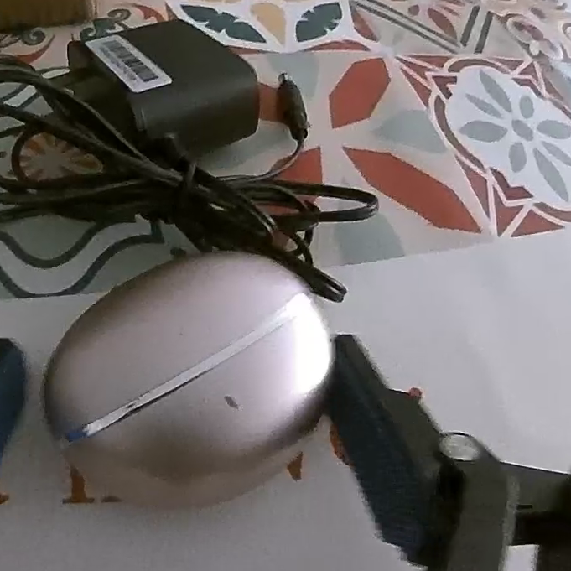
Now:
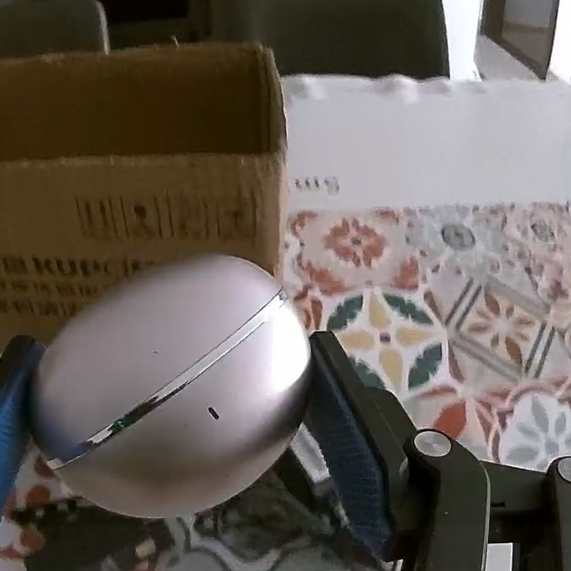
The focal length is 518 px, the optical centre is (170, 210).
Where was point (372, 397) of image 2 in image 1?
on the gripper
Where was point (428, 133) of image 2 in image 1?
out of view
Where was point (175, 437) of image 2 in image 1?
moved
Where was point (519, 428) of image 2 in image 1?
[470, 100]
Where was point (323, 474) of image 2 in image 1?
[150, 84]
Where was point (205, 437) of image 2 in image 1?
moved
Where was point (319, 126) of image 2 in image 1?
out of view
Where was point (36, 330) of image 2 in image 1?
out of view
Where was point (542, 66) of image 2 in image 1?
out of view
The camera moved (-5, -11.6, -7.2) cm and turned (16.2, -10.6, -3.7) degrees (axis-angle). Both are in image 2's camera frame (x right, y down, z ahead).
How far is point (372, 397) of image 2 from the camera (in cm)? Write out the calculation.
In image 1: it moves with the camera, so can't triangulate
Depth ≈ 8.4 cm
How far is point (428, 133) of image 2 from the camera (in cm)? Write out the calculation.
In image 1: out of view, so can't triangulate
Depth ≈ 51.9 cm
